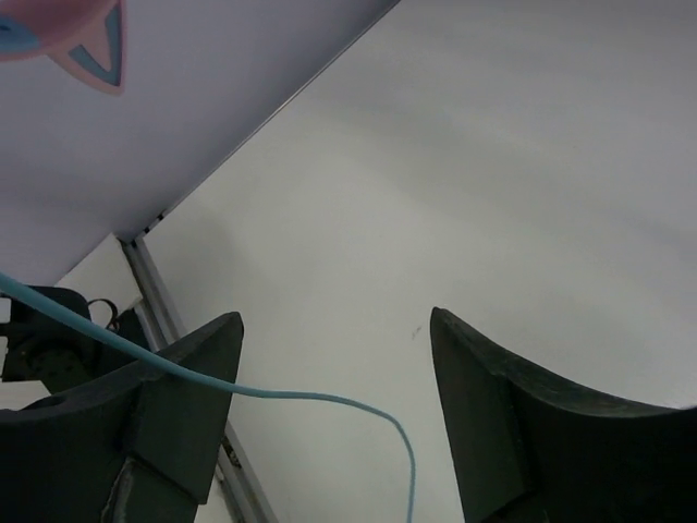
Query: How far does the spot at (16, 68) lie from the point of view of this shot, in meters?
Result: around 0.519 meters
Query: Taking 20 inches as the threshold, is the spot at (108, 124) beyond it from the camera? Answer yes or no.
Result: yes
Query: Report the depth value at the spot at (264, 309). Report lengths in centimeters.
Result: around 46.0 centimeters
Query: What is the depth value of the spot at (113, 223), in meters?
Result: around 0.677 meters
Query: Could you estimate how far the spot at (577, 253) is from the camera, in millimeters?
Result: around 342 millimeters
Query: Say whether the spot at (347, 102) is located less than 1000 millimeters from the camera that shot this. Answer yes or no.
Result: yes
